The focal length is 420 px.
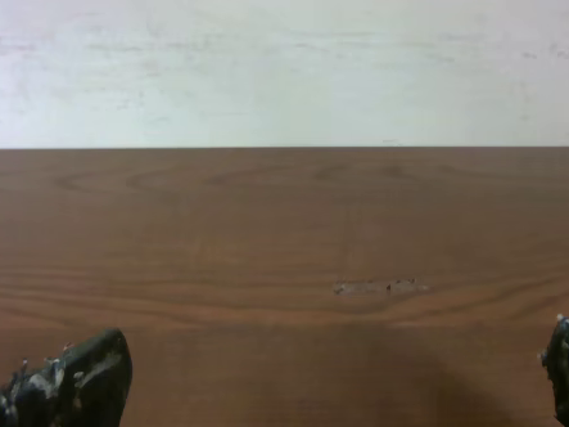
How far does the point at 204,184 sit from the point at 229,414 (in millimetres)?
319

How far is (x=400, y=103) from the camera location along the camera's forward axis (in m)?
0.572

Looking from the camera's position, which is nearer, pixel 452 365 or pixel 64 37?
pixel 452 365

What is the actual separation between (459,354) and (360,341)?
0.235 feet

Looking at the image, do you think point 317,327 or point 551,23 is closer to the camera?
point 317,327

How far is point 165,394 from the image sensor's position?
28.1 cm

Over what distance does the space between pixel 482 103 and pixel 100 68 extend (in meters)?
0.525

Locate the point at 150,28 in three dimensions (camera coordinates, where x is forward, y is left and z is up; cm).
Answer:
(55.4, 16.9, 23.6)

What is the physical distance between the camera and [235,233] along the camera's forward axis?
43.5cm

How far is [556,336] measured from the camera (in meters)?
0.087

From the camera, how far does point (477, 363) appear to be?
27.9cm

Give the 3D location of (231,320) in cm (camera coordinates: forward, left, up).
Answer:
(33.2, 4.0, -8.4)

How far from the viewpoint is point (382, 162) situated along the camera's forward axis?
1.845ft

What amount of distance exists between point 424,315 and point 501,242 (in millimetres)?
138

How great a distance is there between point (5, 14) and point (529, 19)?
66.6cm

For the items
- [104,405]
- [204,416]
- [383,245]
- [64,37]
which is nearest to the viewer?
[104,405]

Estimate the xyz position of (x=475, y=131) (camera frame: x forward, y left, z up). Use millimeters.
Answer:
(582, -279, 119)

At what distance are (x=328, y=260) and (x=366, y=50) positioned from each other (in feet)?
1.010

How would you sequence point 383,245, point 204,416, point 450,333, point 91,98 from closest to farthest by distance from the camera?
point 204,416 → point 450,333 → point 383,245 → point 91,98

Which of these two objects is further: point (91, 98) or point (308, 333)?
point (91, 98)

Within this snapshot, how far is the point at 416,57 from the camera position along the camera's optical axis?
539mm

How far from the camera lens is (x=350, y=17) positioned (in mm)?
524

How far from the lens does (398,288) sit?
1.143ft
